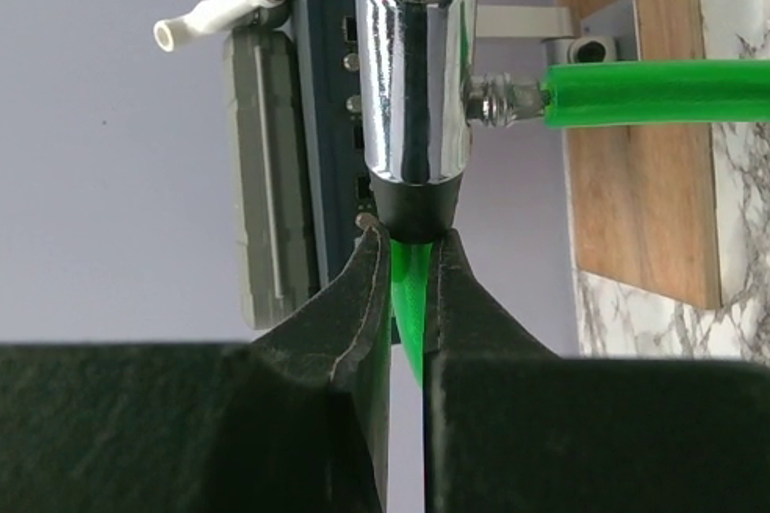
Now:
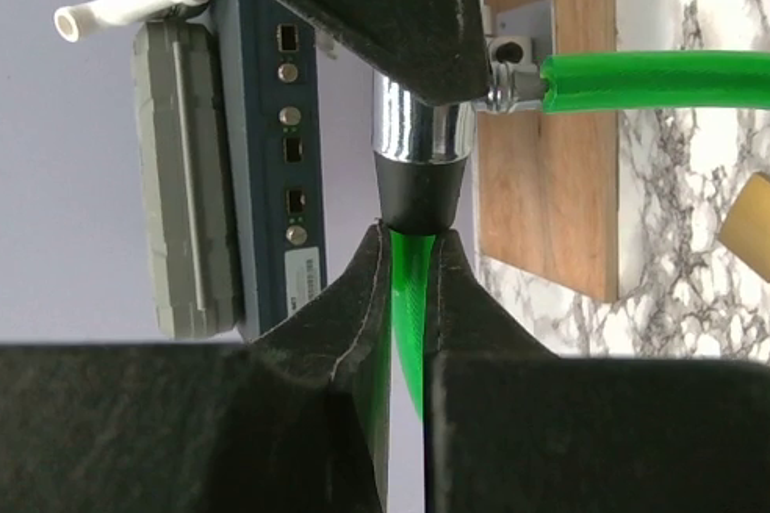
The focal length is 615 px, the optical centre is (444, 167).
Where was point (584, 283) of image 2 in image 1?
[683, 290]
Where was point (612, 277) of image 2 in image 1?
[714, 282]
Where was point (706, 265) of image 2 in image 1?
out of view
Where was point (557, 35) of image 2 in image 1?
[641, 30]
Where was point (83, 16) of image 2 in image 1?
[178, 28]
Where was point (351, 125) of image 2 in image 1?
hidden
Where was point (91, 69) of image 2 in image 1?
[200, 94]
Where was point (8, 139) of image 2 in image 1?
[130, 160]
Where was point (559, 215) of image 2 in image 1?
[653, 218]
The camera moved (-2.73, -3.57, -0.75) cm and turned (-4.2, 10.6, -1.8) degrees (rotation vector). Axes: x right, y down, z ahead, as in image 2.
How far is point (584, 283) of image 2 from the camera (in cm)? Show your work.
Same point in image 1: (683, 290)
Lens distortion: small
With the camera's turn undone = (683, 290) rotated by (4.2, -10.6, 1.8) degrees = (555, 244)
Parallax in y = 244 − 283 = -39 px
Pixels from centre = 244 − 167 = 77 px
Depth = (focal length × move down − pixels from centre × move ahead) / parallax = (615 × (-3.57) − 77 × (-0.75)) / (-39) = (-2195.55 − (-57.75)) / (-39) = -2137.8 / (-39) = 54.8 cm
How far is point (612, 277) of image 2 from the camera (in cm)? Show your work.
Same point in image 1: (714, 282)
Lens distortion: small
With the camera's turn undone = (714, 282) rotated by (4.2, -10.6, 1.8) degrees = (582, 236)
Parallax in y = 236 − 277 = -41 px
Pixels from centre = 236 − 167 = 69 px
Depth = (focal length × move down − pixels from centre × move ahead) / parallax = (615 × (-3.57) − 69 × (-0.75)) / (-41) = (-2195.55 − (-51.75)) / (-41) = -2143.8 / (-41) = 52.3 cm
